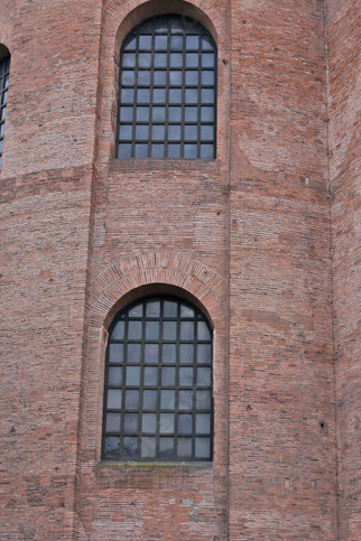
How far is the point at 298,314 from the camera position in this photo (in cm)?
1562

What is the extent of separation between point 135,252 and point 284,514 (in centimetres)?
505

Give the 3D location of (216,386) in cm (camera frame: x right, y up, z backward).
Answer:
(61, -194, -1525)

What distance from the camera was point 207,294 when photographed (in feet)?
51.2

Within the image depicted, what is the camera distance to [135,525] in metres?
14.5

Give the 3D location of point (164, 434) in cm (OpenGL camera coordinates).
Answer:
(-27, -273, -1532)

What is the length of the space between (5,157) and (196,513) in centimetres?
747

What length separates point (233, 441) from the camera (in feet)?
47.9

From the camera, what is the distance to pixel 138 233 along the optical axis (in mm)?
16065

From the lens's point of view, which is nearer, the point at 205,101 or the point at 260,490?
the point at 260,490

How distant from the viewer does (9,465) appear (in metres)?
15.0

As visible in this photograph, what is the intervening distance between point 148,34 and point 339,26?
370cm

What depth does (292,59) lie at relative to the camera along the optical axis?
679 inches

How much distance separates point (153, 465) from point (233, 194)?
4803 millimetres

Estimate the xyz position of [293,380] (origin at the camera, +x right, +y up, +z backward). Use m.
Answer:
(1.87, -1.83, -15.20)

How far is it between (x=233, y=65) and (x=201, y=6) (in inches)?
61.3

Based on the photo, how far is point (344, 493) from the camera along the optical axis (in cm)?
1470

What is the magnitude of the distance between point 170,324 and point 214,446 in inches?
91.3

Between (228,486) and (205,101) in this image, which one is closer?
(228,486)

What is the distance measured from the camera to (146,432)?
50.3ft
